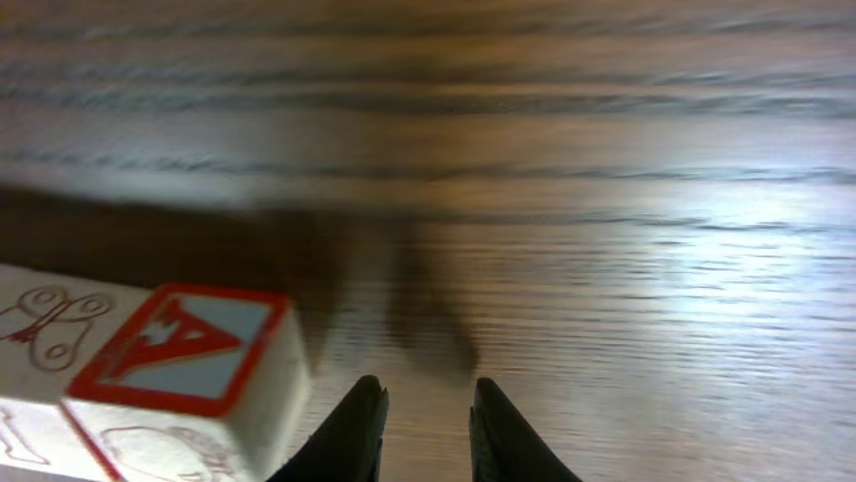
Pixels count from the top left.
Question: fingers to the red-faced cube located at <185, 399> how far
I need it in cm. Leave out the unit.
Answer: 4.6

